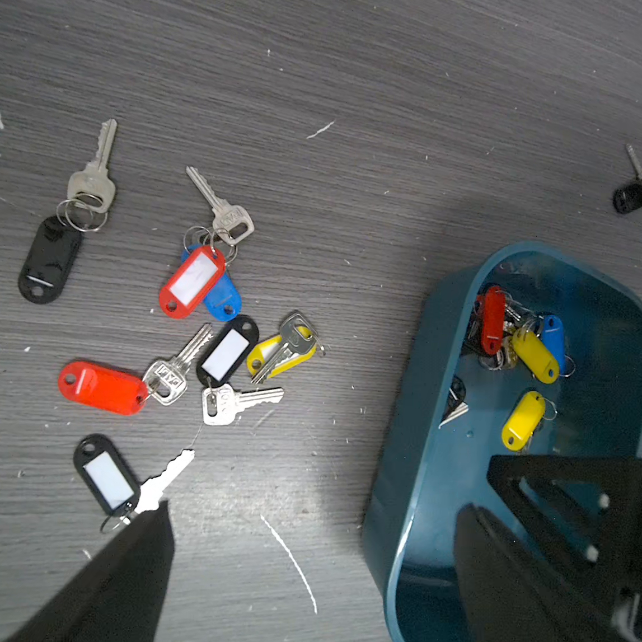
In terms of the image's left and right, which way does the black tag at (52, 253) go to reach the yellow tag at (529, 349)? right
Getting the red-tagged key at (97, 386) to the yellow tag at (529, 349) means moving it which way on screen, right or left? right
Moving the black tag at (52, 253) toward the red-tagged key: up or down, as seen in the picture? down
